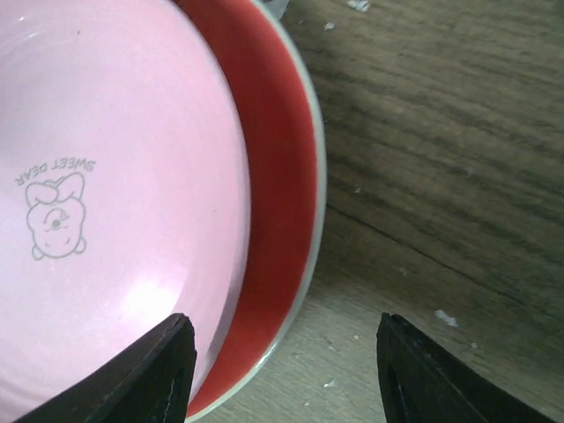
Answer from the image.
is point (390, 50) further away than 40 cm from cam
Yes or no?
no
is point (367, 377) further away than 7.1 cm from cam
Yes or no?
yes
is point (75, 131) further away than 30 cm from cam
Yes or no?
no
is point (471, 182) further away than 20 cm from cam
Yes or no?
no
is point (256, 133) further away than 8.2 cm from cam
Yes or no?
yes
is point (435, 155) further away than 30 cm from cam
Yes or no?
no
